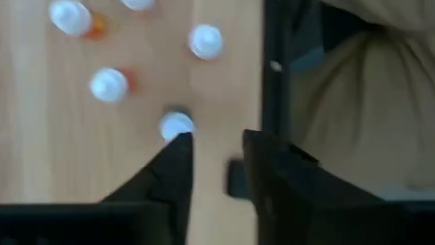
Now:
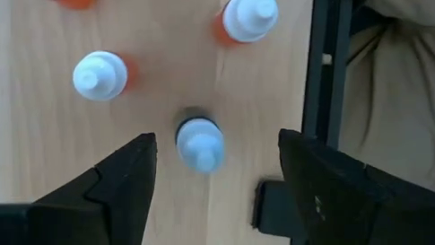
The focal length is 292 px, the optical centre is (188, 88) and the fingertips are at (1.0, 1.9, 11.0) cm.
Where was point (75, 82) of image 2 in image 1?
[93, 90]
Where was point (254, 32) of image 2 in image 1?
[210, 53]
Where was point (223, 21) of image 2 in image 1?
[189, 46]
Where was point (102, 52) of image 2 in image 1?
[110, 69]
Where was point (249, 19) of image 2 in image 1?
[205, 45]
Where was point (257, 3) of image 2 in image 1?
[208, 34]
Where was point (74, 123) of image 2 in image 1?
[93, 120]
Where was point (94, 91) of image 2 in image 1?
[105, 95]
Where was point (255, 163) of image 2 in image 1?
[225, 146]
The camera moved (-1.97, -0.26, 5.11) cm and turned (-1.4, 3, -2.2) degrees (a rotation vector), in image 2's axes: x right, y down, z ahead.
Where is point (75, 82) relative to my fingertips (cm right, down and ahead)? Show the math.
Match in image 1: (93, 90)
Lens distortion: small
Corrected for the turn = (93, 90) rotated by (1.4, -3, 2.2) degrees = (76, 79)
Shift in y = 79 - 82 = -3 px, too small to triangulate
Depth by eye ≈ 9.0 cm
Right of the camera = (x - centre x) × depth / focal length = (75 - 188) × 9.0 / 292 = -3.5 cm
Down from the camera = (y - centre y) × depth / focal length = (82 - 88) × 9.0 / 292 = -0.2 cm
Offset = (right, down, depth) - fingertips = (-3.5, -0.2, 9.0) - (1.0, 1.9, 11.0) = (-4.5, -2.1, -2.0) cm
If I closed now, would that point be between the fingertips? no
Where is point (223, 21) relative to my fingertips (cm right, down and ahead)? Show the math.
Match in image 1: (189, 46)
Lens distortion: small
Corrected for the turn = (189, 46) rotated by (1.4, -3, 2.2) degrees = (175, 38)
Shift in x = 175 - 223 = -48 px
Pixels from centre = 175 - 188 = -13 px
Depth = (focal length × move right - pixels from centre × move ahead) / shift = (292 × (-1.97) - (-13) × 5.11) / (-48) = (-575.24 - (-66.43)) / (-48) = -508.81 / (-48) = 10.6 cm
Right of the camera = (x - centre x) × depth / focal length = (223 - 188) × 10.6 / 292 = 1.3 cm
Down from the camera = (y - centre y) × depth / focal length = (21 - 88) × 10.6 / 292 = -2.4 cm
Offset = (right, down, depth) - fingertips = (1.3, -2.4, 10.6) - (1.0, 1.9, 11.0) = (0.3, -4.3, -0.4) cm
If I closed now, would that point be between the fingertips? no
